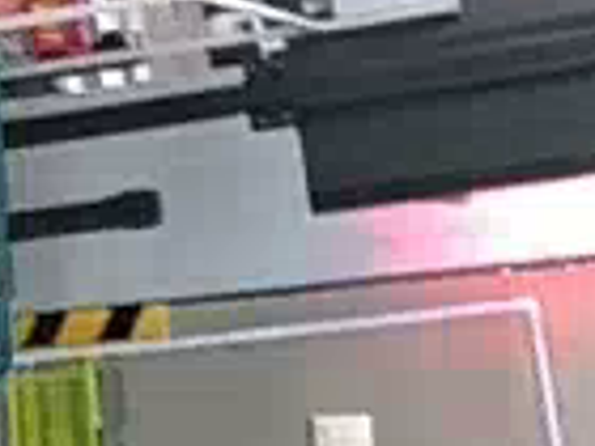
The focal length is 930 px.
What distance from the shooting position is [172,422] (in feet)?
6.989

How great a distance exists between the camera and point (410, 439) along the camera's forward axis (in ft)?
6.884

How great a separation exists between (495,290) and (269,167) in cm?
56.2

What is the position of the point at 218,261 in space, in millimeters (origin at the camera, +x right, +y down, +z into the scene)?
(-190, 89, 2165)

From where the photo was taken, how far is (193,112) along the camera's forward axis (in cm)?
143.8

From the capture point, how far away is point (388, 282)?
7.048 ft

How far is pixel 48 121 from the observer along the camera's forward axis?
146.0 centimetres

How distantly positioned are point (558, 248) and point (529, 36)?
2.683ft

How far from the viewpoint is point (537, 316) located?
1.941 metres

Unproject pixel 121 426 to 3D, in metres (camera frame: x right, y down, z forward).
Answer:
(-0.402, 0.462, 2.064)

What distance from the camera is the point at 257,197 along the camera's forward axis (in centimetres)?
216.2

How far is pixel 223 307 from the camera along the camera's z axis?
2171mm

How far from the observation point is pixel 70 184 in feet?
7.131

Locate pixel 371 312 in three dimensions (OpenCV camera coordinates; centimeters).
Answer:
(15.6, 20.0, 214.5)

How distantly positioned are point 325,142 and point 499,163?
0.272 metres

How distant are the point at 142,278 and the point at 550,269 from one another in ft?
2.979

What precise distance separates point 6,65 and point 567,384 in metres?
1.351

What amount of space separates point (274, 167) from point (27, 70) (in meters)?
0.757
